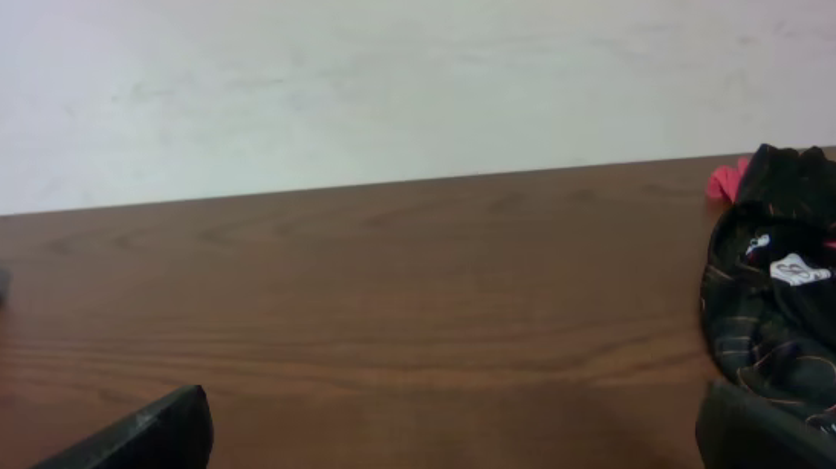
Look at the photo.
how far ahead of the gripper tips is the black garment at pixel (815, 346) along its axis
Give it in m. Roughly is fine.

0.16 meters

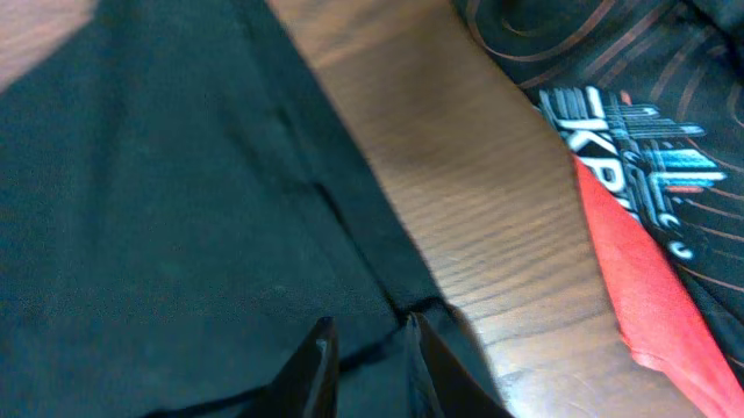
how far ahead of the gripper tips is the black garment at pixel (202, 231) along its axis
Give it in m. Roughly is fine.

0.11 meters

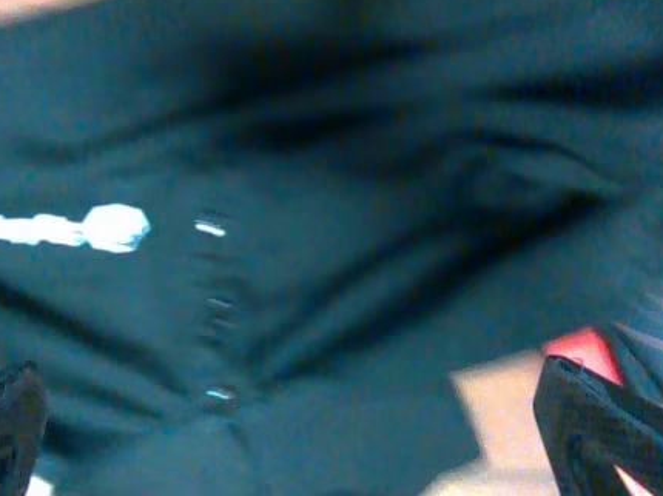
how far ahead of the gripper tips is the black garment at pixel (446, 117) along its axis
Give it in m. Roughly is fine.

0.18 meters

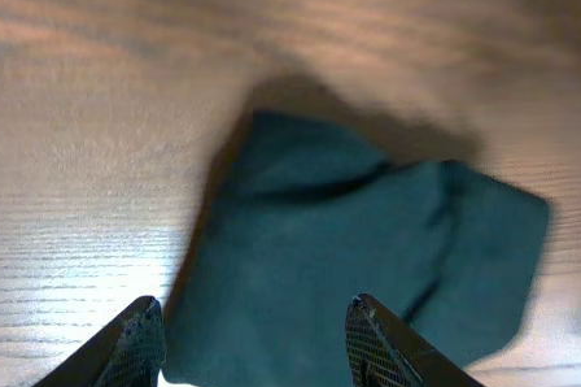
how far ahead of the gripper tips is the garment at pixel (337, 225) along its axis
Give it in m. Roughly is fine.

0.12 meters

